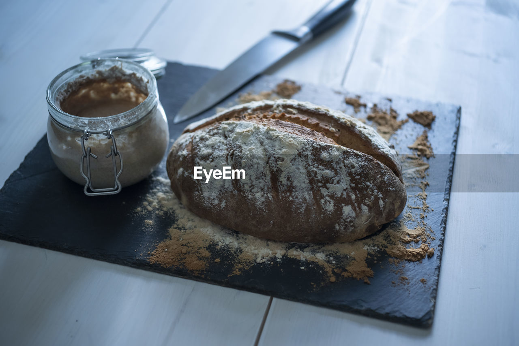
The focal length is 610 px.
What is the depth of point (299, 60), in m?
0.741
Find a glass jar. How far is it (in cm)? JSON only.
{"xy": [110, 135], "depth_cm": 50.1}
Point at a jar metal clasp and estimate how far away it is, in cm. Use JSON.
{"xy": [88, 174], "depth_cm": 50.8}
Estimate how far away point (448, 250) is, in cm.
51.9
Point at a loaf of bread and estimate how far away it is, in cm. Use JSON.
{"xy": [289, 172], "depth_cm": 49.7}
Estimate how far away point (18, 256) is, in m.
0.516
